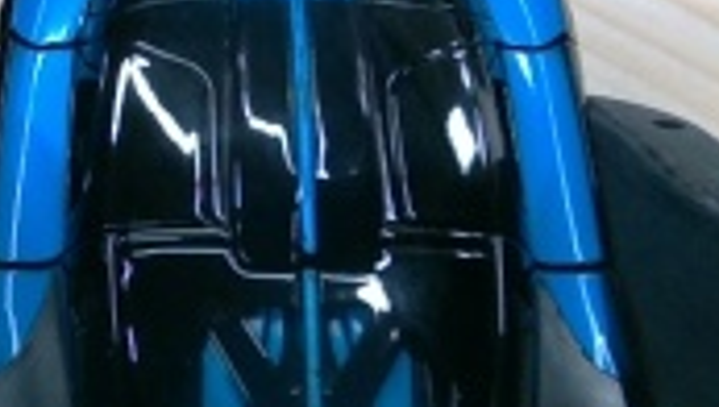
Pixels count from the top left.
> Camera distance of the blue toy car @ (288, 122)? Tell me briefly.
7.8 cm, roughly.
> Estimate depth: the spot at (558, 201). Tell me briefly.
About 8.6 cm.
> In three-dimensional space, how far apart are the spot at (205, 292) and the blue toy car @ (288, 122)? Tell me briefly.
Roughly 1.6 cm.
